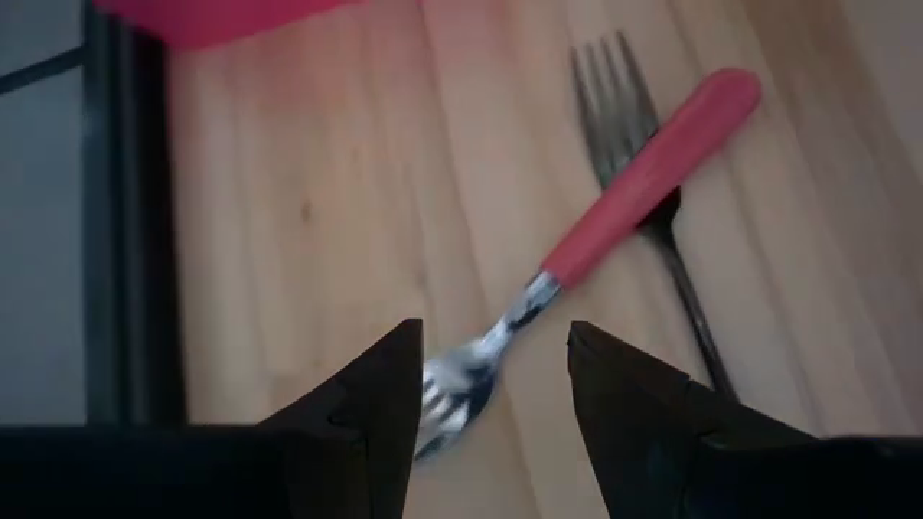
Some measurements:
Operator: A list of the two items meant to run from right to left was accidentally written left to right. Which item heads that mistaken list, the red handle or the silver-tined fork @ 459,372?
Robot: The silver-tined fork
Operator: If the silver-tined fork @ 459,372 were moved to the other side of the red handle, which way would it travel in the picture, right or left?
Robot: Right
